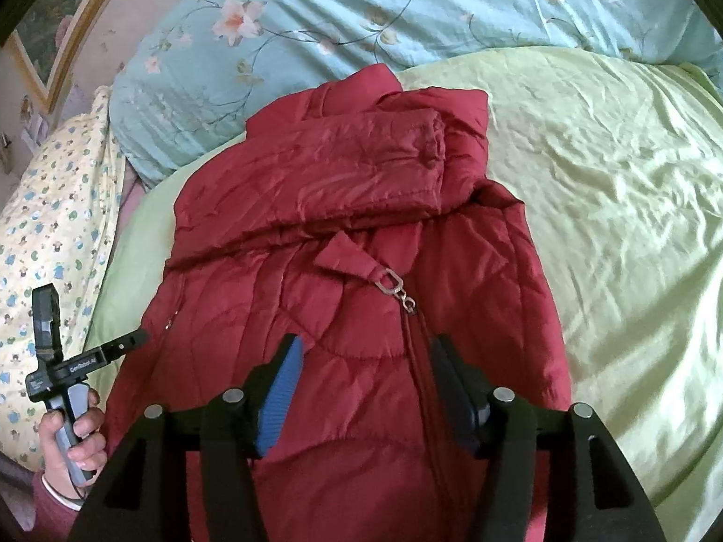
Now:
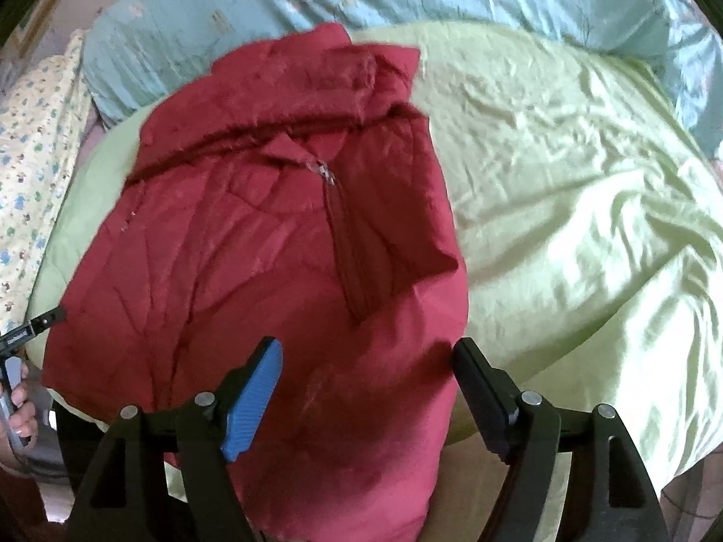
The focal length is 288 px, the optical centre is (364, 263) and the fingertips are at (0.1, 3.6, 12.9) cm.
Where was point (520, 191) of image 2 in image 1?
[634, 305]
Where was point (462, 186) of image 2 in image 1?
[570, 306]
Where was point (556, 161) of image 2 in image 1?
[664, 246]
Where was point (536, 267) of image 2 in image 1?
[647, 425]
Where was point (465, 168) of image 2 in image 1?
[571, 275]
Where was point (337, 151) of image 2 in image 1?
[412, 257]
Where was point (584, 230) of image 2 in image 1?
[695, 353]
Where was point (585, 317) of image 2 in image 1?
[679, 463]
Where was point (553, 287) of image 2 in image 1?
[658, 439]
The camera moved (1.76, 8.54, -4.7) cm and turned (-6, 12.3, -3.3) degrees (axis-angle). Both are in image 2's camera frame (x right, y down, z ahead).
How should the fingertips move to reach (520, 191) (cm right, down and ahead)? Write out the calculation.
Match in image 1: (634, 305)
Lens distortion: too large to triangulate
Depth by eye ≈ 21.5 cm
Right of the camera ≈ 13.5 cm
Down from the camera ≈ -6.2 cm
Offset = (right, down, depth) - fingertips = (13.5, -6.2, 21.5) - (0.1, 3.6, 12.9) = (13.4, -9.8, 8.6) cm
Between the fingers? no
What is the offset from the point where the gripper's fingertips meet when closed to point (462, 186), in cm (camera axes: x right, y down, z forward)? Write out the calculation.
Match in image 1: (570, 306)
Lens distortion: too large to triangulate
Depth by eye ≈ 23.2 cm
Right of the camera ≈ 8.5 cm
Down from the camera ≈ -6.6 cm
Offset = (right, down, depth) - fingertips = (8.5, -6.6, 23.2) - (0.1, 3.6, 12.9) = (8.4, -10.2, 10.3) cm
Between the fingers? no
